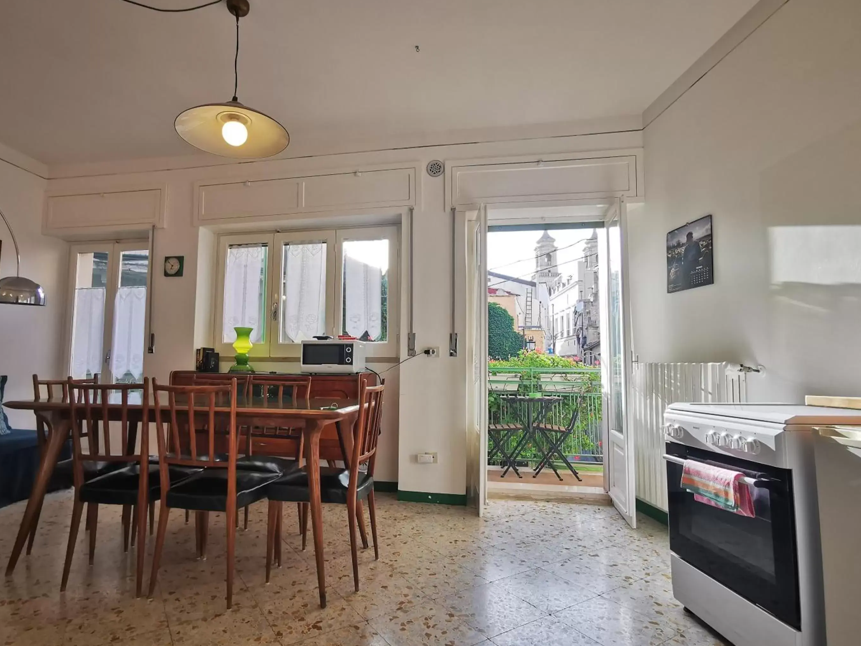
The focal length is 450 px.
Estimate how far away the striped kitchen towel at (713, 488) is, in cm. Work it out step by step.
Opposite edges: (680, 478), (752, 497)
True size ≈ 25.6 cm
Size in pixels = √((752 − 680)² + (497 − 478)²) = 74 px
Distance from the camera = focal length × true size ÷ size in pixels = 450 × 25.6 ÷ 74 = 155.7 cm
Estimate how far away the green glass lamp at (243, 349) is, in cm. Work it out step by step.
Opposite edges: (243, 326), (241, 372)
True size ≈ 36.8 cm
Size in pixels = √((243 − 241)² + (372 − 326)²) = 46 px
Distance from the camera = focal length × true size ÷ size in pixels = 450 × 36.8 ÷ 46 = 360.0 cm
